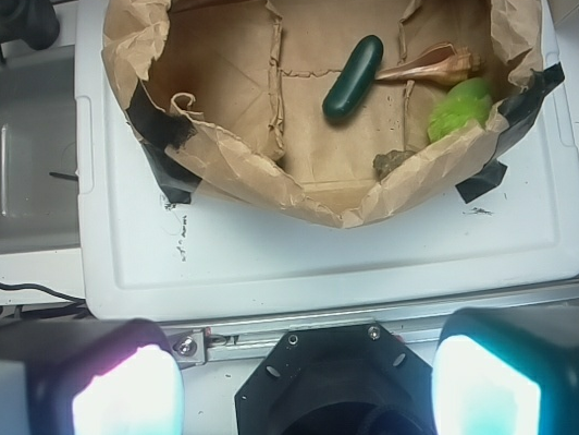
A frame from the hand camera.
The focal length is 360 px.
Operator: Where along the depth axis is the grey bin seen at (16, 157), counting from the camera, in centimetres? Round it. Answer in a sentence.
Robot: In camera coordinates, the grey bin seen at (16, 157) has a depth of 33 cm.
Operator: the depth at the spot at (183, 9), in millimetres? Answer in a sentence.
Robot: The estimated depth of the spot at (183, 9) from the camera is 287 mm.
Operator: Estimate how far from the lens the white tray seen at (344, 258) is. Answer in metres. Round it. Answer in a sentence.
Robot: The z-distance from the camera to the white tray seen at (344, 258) is 0.28 m.
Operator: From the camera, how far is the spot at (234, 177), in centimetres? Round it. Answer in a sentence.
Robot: Relative to the camera, the spot at (234, 177) sits at a depth of 17 cm.
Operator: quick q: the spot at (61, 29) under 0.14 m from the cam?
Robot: No.
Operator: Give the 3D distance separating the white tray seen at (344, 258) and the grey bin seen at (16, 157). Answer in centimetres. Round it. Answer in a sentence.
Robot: The straight-line distance between the white tray seen at (344, 258) and the grey bin seen at (16, 157) is 33 cm.
